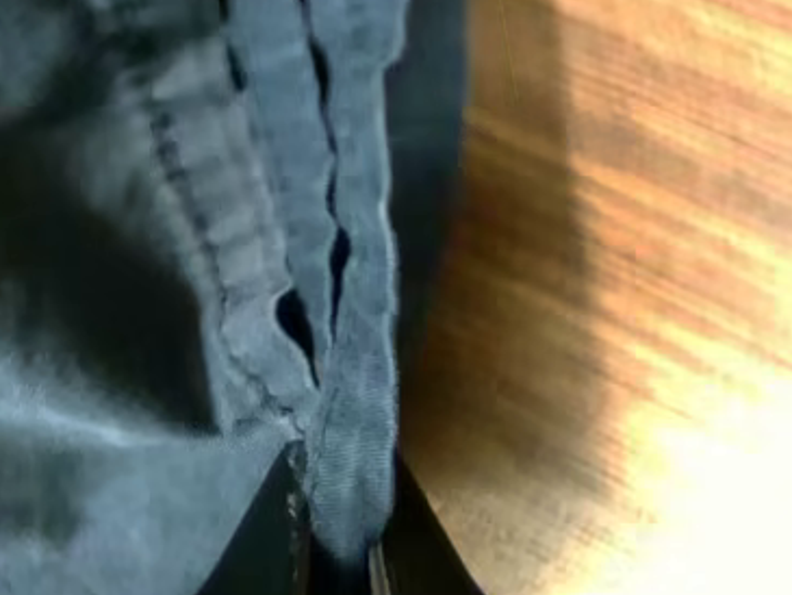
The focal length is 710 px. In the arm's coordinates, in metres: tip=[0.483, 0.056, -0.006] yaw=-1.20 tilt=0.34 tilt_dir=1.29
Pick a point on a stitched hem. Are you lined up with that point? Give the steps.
Stitched hem: at (354, 328)
Where the gripper would land: (358, 459)
Gap right in the picture ≈ 0.000 m
Gap up in the picture ≈ 0.020 m
Picture right, in the arm's axes = (cos(yaw), sin(yaw)) = (cos(-1.20), sin(-1.20)) = (0.362, -0.932)
Picture up, in the arm's axes = (-sin(yaw), cos(yaw)) = (0.932, 0.362)
Move = gap right × picture right + gap up × picture up = 0.000 × (0.362, -0.932) + 0.020 × (0.932, 0.362) = (0.019, 0.007) m
Goal = tip + move = (0.483, 0.056) + (0.019, 0.007) = (0.502, 0.063) m
Length of the move = √(0.019² + 0.007²) = 0.02025 m
Lined up (within 0.02 m)? 0.02025 ≥ 0.02, so no
